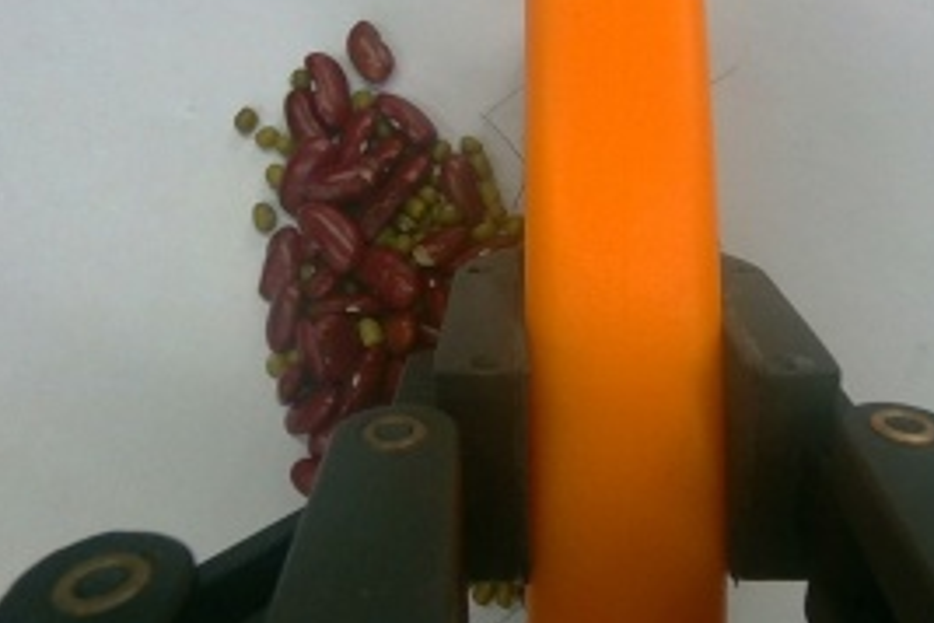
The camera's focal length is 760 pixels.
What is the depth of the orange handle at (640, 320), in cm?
8.0
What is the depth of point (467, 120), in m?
0.159
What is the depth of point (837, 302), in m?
0.155
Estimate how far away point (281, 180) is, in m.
0.156
